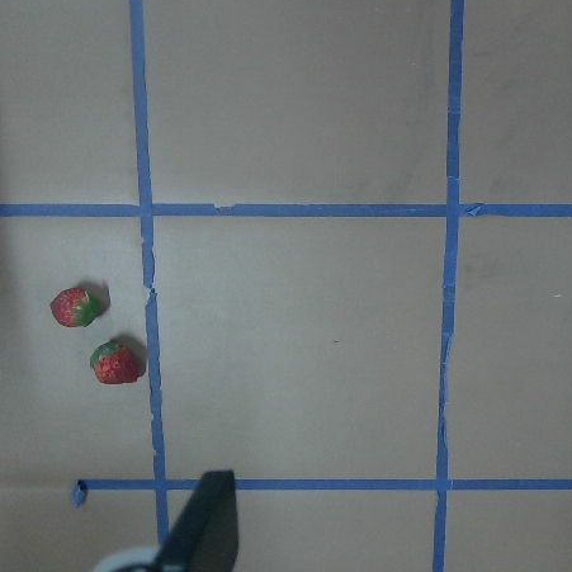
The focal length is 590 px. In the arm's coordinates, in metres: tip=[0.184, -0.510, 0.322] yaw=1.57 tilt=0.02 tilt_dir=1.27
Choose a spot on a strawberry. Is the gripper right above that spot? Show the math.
Strawberry: at (74, 306)
Going straight down, the gripper lands at: (379, 297)
Gap right in the image ≈ -0.237 m
Gap up in the image ≈ 0.004 m
Image right, in the arm's axes = (cos(yaw), sin(yaw)) = (cos(1.57), sin(1.57)) = (0.001, 1.000)
Image up, in the arm's axes = (-sin(yaw), cos(yaw)) = (-1.000, 0.001)
Move = gap right * image right + gap up * image up = -0.237 * (0.001, 1.000) + 0.004 * (-1.000, 0.001) = (-0.004, -0.237) m
New position = tip + move = (0.184, -0.510) + (-0.004, -0.237) = (0.180, -0.747) m
Distance to move = sqrt((-0.004)^2 + (-0.237)^2) = 0.237 m
Lined up (within 0.02 m)? 0.237 >= 0.02, so no
